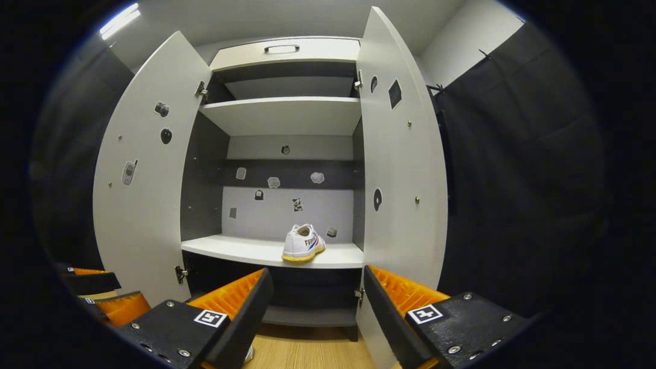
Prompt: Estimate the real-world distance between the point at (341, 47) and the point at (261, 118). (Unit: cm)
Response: 39.5

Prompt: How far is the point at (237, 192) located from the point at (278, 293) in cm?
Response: 44.1

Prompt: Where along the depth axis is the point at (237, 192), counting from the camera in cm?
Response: 67.2

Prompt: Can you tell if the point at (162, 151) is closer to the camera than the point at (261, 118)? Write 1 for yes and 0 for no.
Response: 1

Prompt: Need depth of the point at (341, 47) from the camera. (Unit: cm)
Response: 49.0

